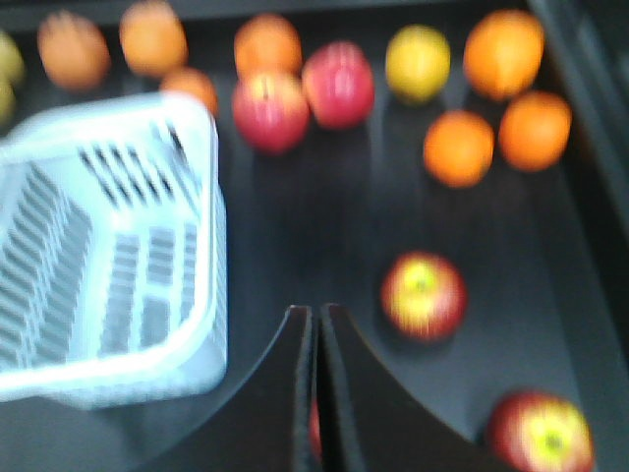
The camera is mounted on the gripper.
Question: Could you tell me how far apart the spot at (447,207) and the spot at (193,30) really are? Roughly is fine. Say it as you would aloud.
Answer: Fifty centimetres

Question: how far away is the spot at (360,233) from the camera in this shot
Roughly is fine. Say it as you would aloud.
Answer: Fifty-five centimetres

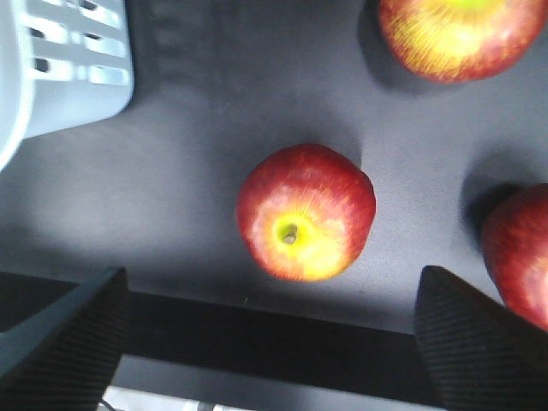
Question: Could you tell me how far apart the spot at (72,355) and the spot at (441,217) really are? Roughly is fine. Say it as you would aloud.
Answer: Twenty-five centimetres

Question: how far away is the spot at (441,217) from the camera in this shot
Roughly is fine. Say it as you would aloud.
Answer: Twenty-eight centimetres

